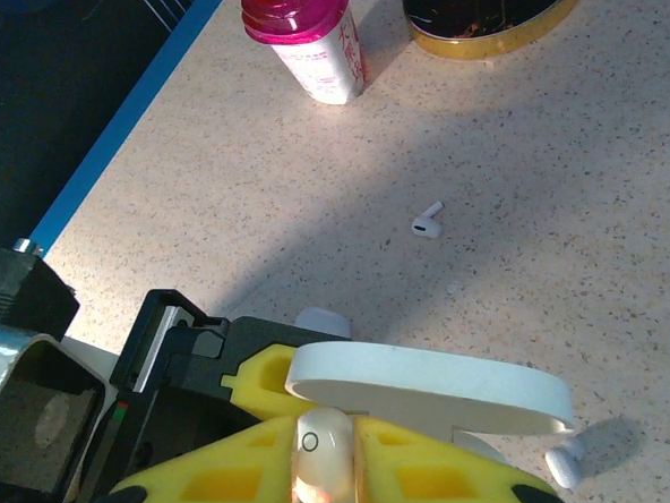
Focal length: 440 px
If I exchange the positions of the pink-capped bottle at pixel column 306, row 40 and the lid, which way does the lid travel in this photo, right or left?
Left

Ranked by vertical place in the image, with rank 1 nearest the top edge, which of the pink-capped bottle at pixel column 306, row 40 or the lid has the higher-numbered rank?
The lid

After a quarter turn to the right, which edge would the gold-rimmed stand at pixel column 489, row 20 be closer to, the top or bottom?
Bottom

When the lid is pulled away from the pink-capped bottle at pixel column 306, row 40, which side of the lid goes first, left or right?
Right

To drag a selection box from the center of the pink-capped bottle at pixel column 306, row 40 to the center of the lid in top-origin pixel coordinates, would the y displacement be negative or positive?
Positive

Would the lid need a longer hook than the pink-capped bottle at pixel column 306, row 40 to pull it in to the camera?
No

